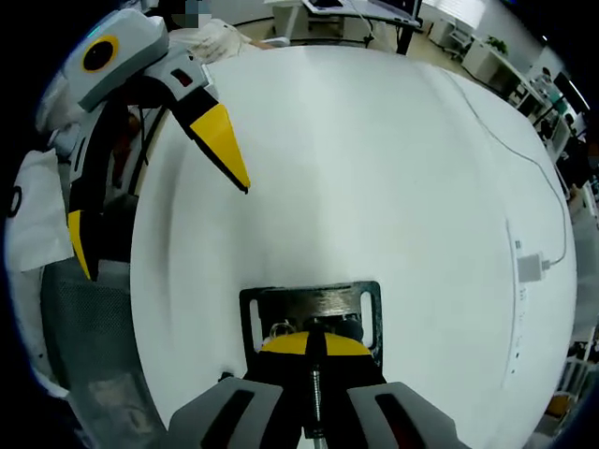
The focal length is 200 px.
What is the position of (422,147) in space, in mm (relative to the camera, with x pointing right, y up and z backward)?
(159, 127, -222)

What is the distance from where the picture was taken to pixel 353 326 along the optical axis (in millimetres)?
121

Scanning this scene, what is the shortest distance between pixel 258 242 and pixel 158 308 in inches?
6.14

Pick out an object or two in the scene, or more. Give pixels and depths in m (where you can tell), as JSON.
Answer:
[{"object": "vise", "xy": [257, 313]}, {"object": "dark blob", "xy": [343, 329], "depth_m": 0.121}]

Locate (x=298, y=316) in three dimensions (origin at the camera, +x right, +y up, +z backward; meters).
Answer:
(-0.007, -0.058, -0.140)

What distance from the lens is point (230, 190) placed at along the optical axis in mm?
211

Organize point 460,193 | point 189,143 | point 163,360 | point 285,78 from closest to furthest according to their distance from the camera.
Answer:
point 163,360
point 460,193
point 189,143
point 285,78

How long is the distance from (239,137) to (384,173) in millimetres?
191

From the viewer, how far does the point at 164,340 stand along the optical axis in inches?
6.80

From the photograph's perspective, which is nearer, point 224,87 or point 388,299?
point 388,299

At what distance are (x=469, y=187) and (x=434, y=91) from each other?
23.2cm

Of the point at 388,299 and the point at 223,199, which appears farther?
the point at 223,199

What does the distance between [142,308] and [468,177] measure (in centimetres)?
48.9

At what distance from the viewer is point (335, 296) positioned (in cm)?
14.4

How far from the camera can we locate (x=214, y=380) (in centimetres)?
16.5

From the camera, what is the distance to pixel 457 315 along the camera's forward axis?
0.175 metres

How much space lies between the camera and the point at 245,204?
0.207 m

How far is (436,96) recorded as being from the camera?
0.829 ft
